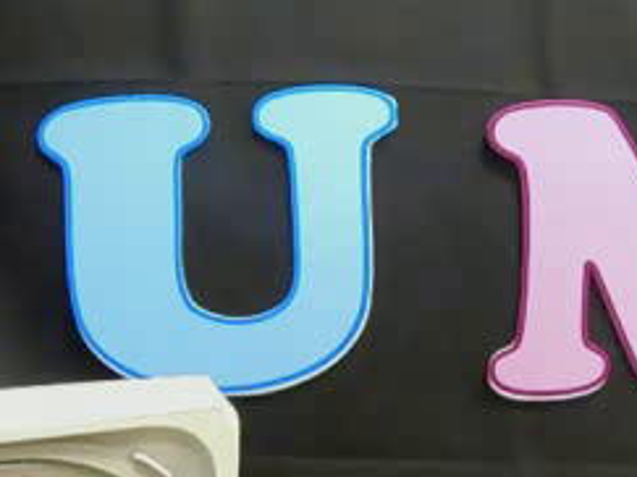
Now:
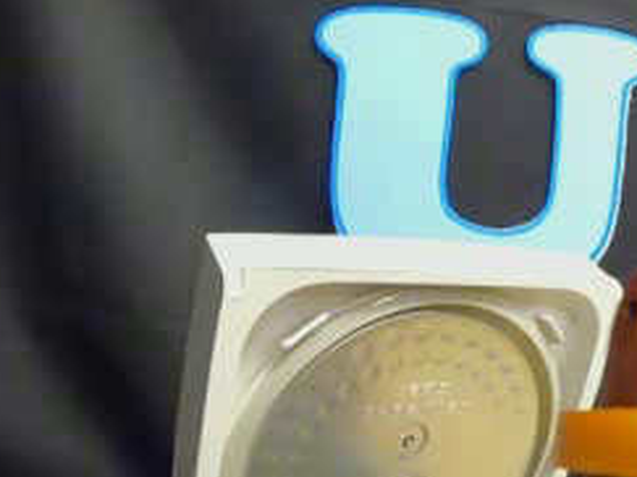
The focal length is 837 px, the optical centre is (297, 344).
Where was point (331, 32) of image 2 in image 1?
[52, 133]
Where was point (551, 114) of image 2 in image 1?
[287, 186]
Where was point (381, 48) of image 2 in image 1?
[101, 143]
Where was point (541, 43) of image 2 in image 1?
[267, 111]
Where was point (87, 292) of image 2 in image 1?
out of view
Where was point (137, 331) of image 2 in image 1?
out of view
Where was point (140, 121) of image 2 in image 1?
out of view
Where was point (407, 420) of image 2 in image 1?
out of view
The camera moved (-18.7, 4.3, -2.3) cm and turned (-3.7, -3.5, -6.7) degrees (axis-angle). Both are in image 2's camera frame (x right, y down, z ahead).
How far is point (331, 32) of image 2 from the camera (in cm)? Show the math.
Match in image 1: (52, 133)
Lens distortion: too large to triangulate
Depth ≈ 75.7 cm
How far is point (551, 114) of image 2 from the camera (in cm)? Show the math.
Match in image 1: (287, 186)
Lens distortion: too large to triangulate
Depth ≈ 74.7 cm
